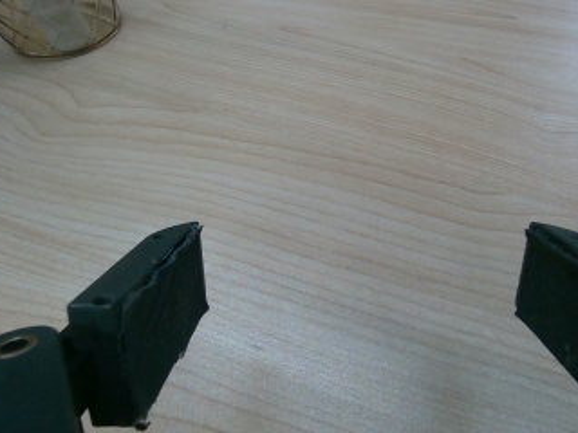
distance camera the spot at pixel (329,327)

Its depth is about 13.8 cm.

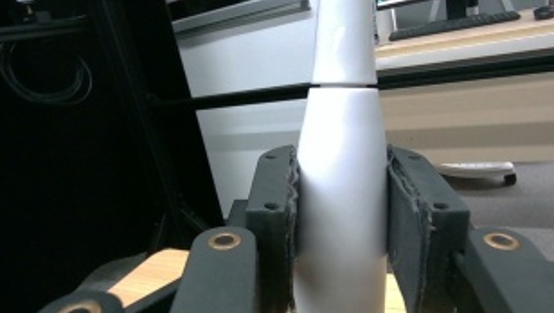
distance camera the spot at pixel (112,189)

Its depth is about 146.8 cm.

